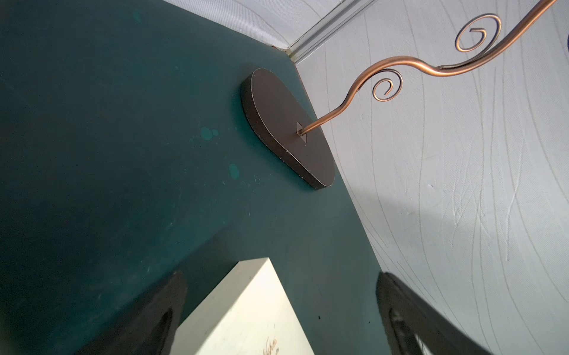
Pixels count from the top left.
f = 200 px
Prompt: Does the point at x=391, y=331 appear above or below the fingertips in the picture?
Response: below

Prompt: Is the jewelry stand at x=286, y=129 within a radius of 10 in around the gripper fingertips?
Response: yes

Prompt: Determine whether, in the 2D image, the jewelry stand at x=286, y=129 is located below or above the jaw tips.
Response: above

